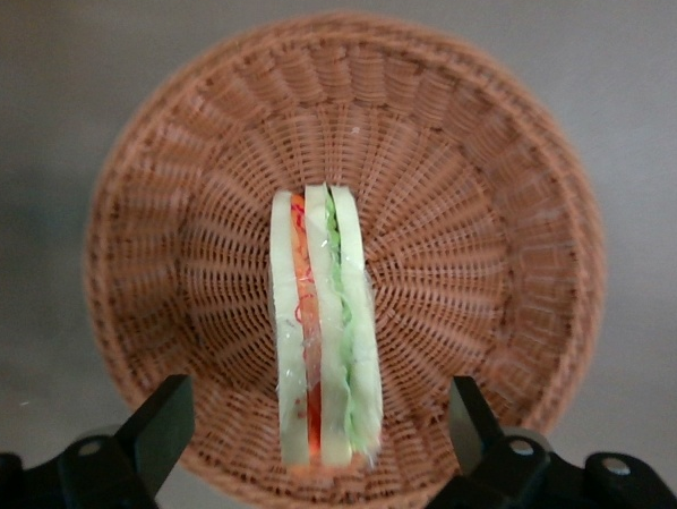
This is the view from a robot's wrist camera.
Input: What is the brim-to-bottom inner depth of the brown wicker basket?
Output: Roughly 0.04 meters
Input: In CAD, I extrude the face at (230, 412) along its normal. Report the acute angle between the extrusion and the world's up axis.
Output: Roughly 59°
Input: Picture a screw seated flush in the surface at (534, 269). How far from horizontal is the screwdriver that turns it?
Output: Roughly 31°
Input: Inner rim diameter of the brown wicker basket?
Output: Roughly 0.27 meters
